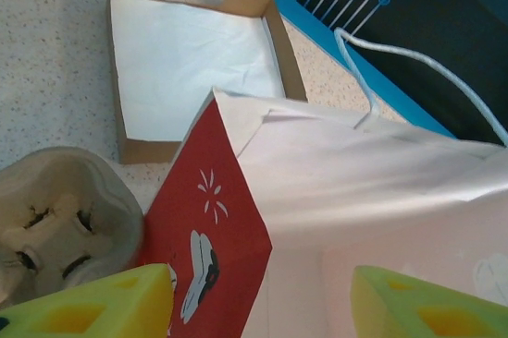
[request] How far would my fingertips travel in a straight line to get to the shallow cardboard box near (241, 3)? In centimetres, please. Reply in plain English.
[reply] 44.8 centimeters.
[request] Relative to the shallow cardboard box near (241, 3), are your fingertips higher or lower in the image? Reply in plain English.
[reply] In the image, the fingertips appear lower than the shallow cardboard box near (241, 3).
